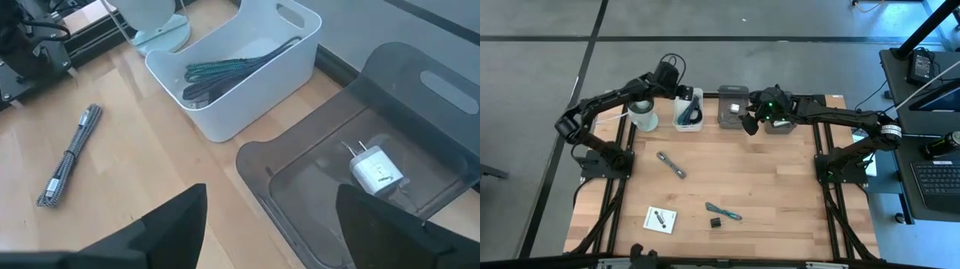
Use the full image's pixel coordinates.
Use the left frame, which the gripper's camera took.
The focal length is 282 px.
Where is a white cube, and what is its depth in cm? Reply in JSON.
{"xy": [375, 169], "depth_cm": 27.0}
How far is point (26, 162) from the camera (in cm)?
41.6
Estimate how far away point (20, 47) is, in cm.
43.7
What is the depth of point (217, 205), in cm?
32.8
